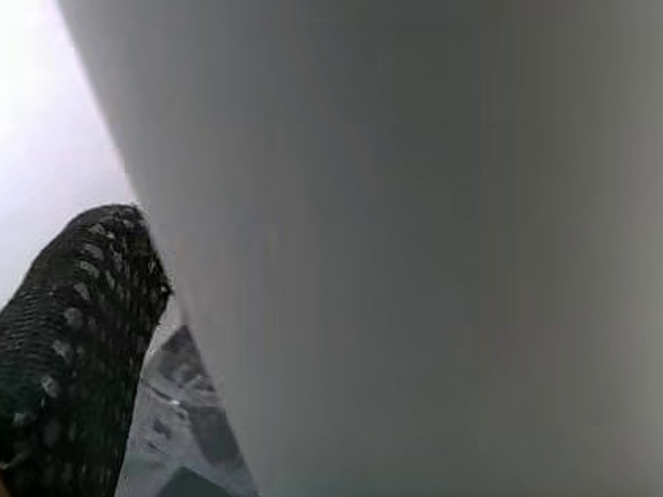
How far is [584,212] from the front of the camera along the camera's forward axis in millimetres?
44

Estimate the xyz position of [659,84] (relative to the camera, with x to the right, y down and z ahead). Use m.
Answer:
(0.020, -0.010, 0.041)

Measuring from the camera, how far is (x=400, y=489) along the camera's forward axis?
0.057m

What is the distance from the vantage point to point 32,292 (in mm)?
68

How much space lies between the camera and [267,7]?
0.039 meters

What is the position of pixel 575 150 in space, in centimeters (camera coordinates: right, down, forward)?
(1.5, -0.6, 4.1)

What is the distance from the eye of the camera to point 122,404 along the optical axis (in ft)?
0.222

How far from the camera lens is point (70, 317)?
6.6 cm

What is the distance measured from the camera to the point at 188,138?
0.153 ft

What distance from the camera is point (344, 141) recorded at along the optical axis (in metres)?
0.042

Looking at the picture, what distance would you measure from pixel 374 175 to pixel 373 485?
0.030 meters

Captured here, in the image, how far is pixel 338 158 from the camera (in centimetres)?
4.3

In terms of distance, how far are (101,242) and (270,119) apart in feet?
0.136

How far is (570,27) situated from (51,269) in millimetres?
60

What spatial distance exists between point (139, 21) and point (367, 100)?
0.018 metres

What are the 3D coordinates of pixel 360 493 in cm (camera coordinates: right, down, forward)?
(0.2, 2.2, 5.9)
